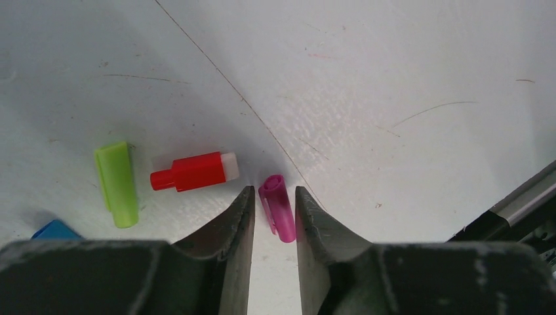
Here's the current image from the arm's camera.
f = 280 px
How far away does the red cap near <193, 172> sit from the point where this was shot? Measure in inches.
approx. 5.2 inches
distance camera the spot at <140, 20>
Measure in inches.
approx. 4.5 inches
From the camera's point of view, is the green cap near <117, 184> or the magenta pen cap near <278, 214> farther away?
the magenta pen cap
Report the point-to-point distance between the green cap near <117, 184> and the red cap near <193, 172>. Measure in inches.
approx. 1.3 inches
